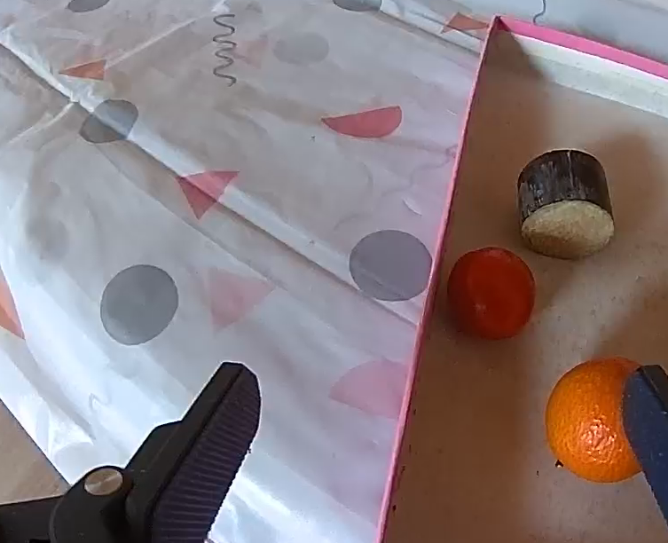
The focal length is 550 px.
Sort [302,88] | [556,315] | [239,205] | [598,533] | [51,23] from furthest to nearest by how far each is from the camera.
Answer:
[51,23] → [302,88] → [239,205] → [556,315] → [598,533]

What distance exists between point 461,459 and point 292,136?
151 millimetres

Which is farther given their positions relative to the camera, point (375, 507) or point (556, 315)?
point (556, 315)

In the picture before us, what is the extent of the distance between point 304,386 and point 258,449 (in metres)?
0.025

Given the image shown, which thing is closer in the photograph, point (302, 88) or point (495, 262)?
point (495, 262)

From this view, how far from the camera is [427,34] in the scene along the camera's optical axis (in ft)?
0.941

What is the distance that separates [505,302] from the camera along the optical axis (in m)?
0.164

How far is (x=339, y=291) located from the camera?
190 mm

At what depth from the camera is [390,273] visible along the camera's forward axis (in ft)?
0.638

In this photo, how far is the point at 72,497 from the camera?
0.074m

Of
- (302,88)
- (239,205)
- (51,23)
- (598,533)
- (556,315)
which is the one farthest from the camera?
(51,23)

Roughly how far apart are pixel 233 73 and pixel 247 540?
0.211m

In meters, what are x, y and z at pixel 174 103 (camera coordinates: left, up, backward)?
(0.078, 0.077, -0.244)

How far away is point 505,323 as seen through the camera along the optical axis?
0.544 ft

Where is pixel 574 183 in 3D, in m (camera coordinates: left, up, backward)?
(-0.084, 0.031, -0.177)

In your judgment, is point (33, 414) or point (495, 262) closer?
point (495, 262)

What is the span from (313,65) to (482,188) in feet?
0.373

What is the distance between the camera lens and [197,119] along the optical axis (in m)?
0.238

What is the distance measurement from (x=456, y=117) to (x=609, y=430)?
0.167m

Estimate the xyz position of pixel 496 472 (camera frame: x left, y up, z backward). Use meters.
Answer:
(-0.047, -0.062, -0.154)

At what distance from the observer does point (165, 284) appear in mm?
190

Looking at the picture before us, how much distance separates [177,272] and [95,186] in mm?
60

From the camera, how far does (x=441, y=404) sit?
0.543 ft
